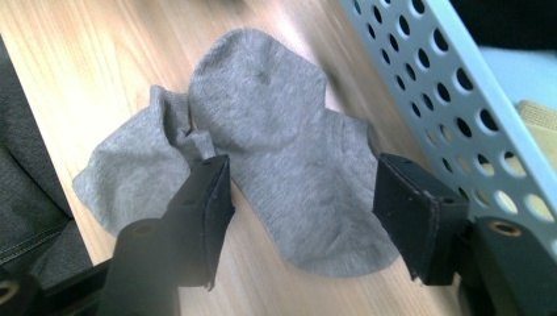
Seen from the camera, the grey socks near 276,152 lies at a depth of 16.3 centimetres.
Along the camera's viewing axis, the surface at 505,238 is 6.1 centimetres out.
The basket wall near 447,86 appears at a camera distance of 10.1 centimetres.
